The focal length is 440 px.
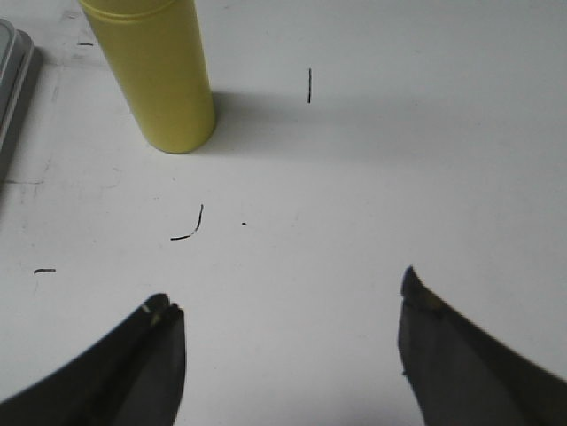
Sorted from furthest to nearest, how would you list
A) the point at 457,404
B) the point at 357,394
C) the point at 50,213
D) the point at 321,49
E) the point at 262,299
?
the point at 321,49 → the point at 50,213 → the point at 262,299 → the point at 357,394 → the point at 457,404

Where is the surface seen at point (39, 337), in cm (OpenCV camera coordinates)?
(-16.4, 9.2, 29.9)

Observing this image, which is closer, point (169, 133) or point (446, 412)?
point (446, 412)

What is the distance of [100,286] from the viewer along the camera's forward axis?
31.4 centimetres

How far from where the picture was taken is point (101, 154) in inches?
14.09

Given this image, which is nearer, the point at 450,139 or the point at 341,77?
the point at 450,139

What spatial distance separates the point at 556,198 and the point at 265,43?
0.933 feet

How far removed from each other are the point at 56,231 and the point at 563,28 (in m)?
0.50

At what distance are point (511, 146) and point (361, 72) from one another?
0.14m

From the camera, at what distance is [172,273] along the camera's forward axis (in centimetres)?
32.0

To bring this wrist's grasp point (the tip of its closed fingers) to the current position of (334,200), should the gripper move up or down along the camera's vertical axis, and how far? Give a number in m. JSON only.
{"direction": "up", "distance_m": 0.034}

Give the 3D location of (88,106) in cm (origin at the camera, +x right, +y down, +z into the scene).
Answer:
(-16.5, -8.2, 37.6)

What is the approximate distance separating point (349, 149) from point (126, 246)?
19.4cm

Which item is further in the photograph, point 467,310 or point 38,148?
point 38,148

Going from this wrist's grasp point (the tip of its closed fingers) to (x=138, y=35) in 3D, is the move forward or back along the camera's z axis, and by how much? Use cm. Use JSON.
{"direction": "forward", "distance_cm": 12.4}

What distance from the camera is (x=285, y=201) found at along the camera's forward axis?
346 millimetres

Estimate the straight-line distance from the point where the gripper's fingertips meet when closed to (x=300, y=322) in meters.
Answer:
0.20

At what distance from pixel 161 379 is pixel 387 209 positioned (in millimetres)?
273

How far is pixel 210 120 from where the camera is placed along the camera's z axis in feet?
1.16

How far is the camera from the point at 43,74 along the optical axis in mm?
389

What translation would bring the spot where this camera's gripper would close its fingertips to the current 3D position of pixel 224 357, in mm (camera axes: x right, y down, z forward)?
(-41, 73, 181)

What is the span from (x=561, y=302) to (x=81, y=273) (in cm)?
34.8

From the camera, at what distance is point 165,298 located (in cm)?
10.9

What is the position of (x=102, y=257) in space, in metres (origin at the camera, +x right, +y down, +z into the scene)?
(-0.131, 0.040, 0.323)

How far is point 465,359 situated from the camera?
7.9 cm

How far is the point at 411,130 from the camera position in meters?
0.38

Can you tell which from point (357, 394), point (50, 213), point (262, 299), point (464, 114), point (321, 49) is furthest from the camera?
point (321, 49)
